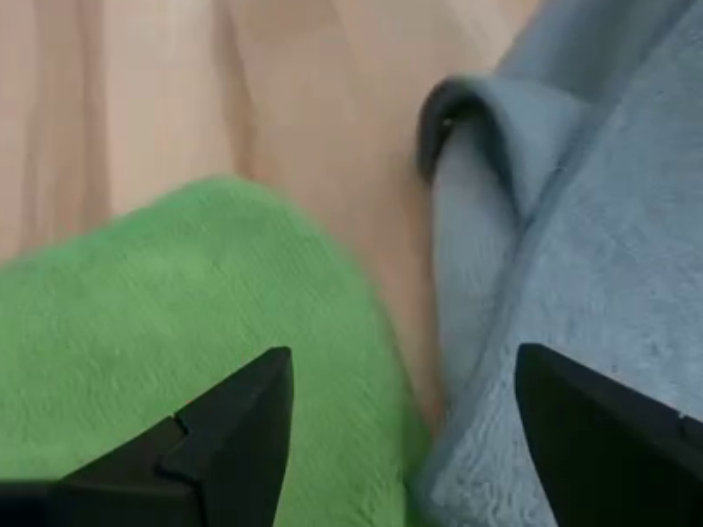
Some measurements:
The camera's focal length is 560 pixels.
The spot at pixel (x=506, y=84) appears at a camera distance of 17.6 cm.
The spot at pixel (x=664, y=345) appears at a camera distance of 16.7 cm.
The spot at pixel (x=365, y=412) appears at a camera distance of 14.3 cm.
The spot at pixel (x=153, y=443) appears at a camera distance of 6.6 cm.
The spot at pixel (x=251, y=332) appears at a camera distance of 15.1 cm.
